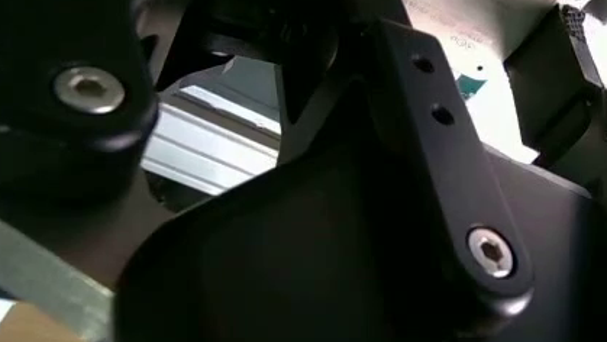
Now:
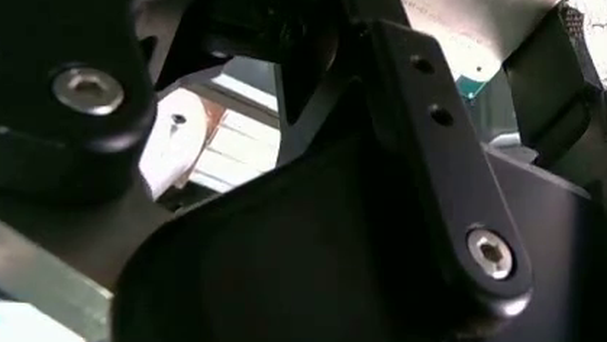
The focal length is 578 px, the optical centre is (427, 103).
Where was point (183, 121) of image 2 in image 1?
hidden
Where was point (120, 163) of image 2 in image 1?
on the gripper
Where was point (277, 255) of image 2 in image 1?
on the gripper
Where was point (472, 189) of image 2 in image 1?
on the gripper
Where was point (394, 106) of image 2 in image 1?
on the gripper
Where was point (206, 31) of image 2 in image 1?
on the gripper
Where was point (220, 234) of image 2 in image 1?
on the gripper
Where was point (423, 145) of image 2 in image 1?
on the gripper
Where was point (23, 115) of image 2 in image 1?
on the gripper
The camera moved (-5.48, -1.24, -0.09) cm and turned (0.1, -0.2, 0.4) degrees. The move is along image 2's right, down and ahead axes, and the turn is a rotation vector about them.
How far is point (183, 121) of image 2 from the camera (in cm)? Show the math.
Same point in image 1: hidden, so can't triangulate
Depth by eye ≈ 48.5 cm
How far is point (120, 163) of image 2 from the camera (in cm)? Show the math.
Same point in image 1: it moves with the camera, so can't triangulate
Depth by eye ≈ 6.3 cm
